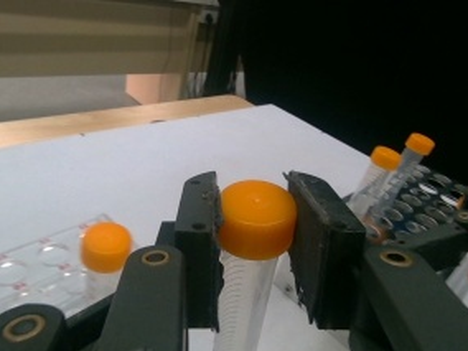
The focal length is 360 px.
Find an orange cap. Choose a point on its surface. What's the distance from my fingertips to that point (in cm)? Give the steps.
Where the fingertips would meet: pixel (247, 204), depth ≈ 11.2 cm
Orange cap: pixel (256, 233), depth ≈ 9.1 cm
Forward = object depth − fingertip depth = 9.1 − 11.2 = -2.1 cm
Right of the fingertips ≈ 0.0 cm
Down from the fingertips ≈ 0.7 cm
Distance = √(forward² + right² + down²) = √((-2.1)² + 0.0² + 0.7²) = 2.2 cm
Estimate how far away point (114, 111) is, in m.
0.590
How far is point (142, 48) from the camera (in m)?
1.671
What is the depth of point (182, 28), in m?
1.734
